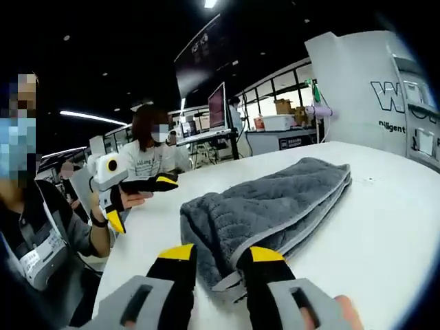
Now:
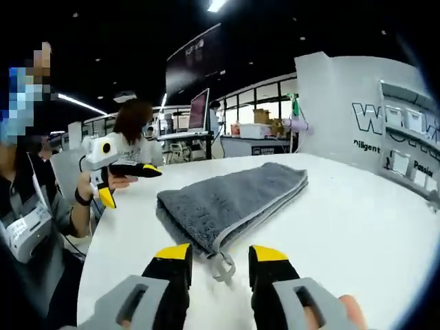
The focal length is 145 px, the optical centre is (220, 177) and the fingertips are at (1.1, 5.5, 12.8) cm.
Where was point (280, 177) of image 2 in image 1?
[321, 174]
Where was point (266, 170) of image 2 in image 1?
[303, 167]
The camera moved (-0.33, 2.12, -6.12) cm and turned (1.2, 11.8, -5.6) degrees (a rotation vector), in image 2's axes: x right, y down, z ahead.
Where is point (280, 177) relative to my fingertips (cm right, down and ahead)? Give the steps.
Same point in image 1: (321, 174)
Lens distortion: too large to triangulate
Depth ≈ 32.4 cm
Right of the camera ≈ 14.2 cm
Down from the camera ≈ 0.0 cm
From the fingertips = (right, down, depth) - fingertips = (14.2, 0.0, 32.4) - (1.1, 5.5, 12.8) = (13.1, -5.5, 19.6) cm
Is that point where the fingertips would close? no
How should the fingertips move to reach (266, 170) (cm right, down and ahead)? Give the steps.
Same point in image 1: (303, 167)
Lens distortion: too large to triangulate
Depth ≈ 36.4 cm
Right of the camera ≈ 11.8 cm
Down from the camera ≈ -1.8 cm
From the fingertips = (right, down, depth) - fingertips = (11.8, -1.8, 36.4) - (1.1, 5.5, 12.8) = (10.7, -7.3, 23.6) cm
Is that point where the fingertips would close? no
